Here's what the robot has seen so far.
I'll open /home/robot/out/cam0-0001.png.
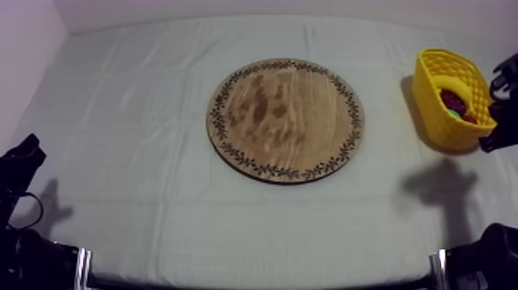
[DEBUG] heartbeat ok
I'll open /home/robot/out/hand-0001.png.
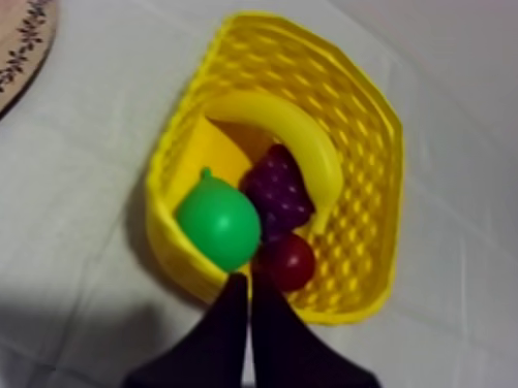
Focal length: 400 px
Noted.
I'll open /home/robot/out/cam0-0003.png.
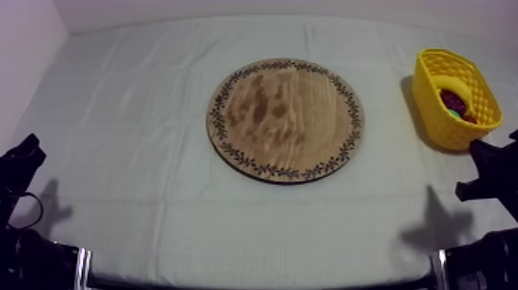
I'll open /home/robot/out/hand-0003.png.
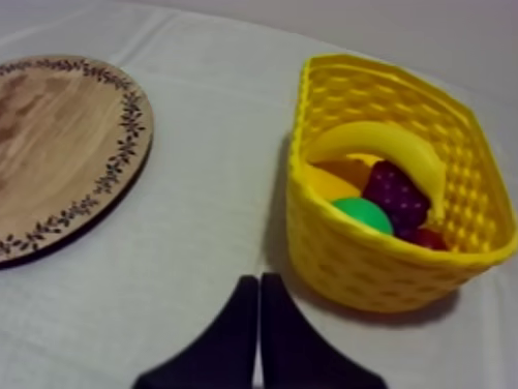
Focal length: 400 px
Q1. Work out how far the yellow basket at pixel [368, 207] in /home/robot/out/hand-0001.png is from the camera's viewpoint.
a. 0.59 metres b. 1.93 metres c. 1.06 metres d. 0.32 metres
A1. d

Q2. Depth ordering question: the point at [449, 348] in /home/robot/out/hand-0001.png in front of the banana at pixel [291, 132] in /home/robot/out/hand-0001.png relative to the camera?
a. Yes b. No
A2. b

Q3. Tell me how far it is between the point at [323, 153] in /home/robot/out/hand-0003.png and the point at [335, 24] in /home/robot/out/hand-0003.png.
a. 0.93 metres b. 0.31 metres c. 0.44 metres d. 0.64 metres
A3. b

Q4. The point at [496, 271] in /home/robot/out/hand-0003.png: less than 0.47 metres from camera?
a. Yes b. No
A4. a

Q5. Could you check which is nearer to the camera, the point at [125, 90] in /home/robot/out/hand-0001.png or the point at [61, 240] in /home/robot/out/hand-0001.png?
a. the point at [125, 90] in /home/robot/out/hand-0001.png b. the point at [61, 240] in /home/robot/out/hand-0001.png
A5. b

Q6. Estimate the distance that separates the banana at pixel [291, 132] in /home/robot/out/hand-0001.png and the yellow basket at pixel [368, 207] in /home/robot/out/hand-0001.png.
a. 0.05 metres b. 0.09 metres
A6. b

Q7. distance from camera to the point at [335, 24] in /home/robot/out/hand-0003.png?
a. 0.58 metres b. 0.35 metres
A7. a

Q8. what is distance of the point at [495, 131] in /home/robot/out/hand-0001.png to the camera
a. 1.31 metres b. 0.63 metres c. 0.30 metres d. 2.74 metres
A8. b

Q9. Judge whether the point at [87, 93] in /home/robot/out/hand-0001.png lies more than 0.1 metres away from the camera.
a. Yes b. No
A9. a

